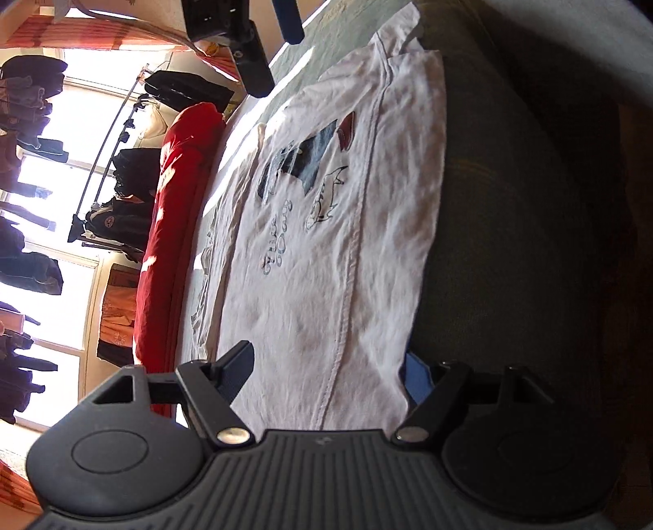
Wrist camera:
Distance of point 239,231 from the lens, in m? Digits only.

0.39

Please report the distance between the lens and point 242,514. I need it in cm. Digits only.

4

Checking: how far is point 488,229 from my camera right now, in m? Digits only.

0.12

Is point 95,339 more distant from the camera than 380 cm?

No.

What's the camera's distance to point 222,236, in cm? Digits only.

47

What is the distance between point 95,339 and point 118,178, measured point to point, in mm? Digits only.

1273

